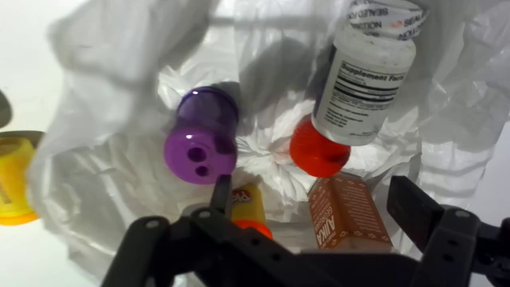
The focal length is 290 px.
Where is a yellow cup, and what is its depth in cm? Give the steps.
Position in the image: (16, 148)
Edges: (18, 137), (18, 224)
Apparent size = 224 - 137 = 87 px
Real size ~ 6.7 cm
Depth = focal length * real size / apparent size = 290 * 6.7 / 87 = 22.3 cm
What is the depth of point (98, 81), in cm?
13.0
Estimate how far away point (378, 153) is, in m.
0.250
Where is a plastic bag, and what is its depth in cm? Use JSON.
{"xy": [248, 46], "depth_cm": 19.0}
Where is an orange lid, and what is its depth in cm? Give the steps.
Position in the image: (319, 156)
Edges: (293, 134), (341, 168)
Apparent size = sqrt((341 - 293)**2 + (168 - 134)**2) = 59 px
Real size ~ 4.3 cm
Depth = focal length * real size / apparent size = 290 * 4.3 / 59 = 21.1 cm
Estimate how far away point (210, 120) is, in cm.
17.8
